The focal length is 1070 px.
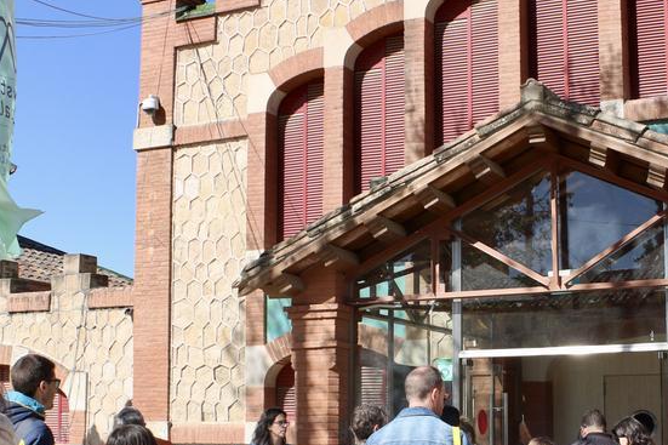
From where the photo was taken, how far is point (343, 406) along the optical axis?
1132 centimetres

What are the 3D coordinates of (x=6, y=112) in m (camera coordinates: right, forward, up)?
(-3.87, 13.21, 1.28)

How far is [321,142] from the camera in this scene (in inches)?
659

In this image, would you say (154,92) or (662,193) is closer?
(662,193)

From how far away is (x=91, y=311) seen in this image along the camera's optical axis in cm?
1870

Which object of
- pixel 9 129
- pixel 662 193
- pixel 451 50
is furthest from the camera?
pixel 451 50

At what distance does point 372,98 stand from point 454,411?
30.7 ft

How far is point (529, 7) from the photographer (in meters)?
15.5

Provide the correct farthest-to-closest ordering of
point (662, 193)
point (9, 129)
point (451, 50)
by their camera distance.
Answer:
point (451, 50), point (9, 129), point (662, 193)

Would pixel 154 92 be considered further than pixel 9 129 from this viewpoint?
Yes

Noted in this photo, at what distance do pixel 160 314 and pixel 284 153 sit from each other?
3226 millimetres

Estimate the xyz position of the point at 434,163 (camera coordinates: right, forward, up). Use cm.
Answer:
(102, 1079, 59)

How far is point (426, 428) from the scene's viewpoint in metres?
5.87

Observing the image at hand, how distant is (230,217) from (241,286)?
215 inches

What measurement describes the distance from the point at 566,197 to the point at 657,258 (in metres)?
1.14

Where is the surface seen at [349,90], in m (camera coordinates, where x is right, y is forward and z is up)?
(0.25, 16.54, 1.99)

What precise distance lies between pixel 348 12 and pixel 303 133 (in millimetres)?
1958

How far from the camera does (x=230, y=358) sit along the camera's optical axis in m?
16.5

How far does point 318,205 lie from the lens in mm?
16528

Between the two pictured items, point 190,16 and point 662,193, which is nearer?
point 662,193

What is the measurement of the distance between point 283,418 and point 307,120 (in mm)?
8082

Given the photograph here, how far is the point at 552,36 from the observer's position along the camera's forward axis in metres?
15.2

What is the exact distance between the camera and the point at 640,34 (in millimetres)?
14649
